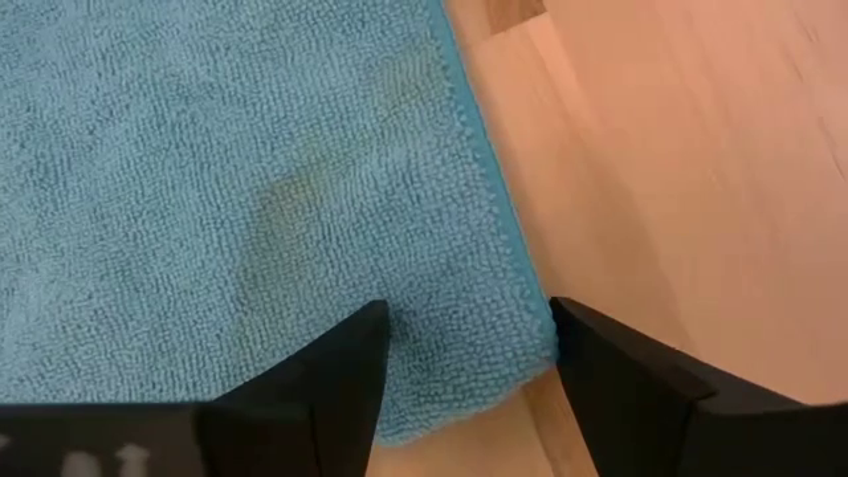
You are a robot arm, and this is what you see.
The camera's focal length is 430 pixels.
* **the blue cloth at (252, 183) horizontal offset from tool tip:** Left 0.061 m
* **Image-frame vertical shift to point the fingers at the blue cloth:** Up
* **forward gap from fingertips along the approach axis to the blue cloth:** 0.027 m
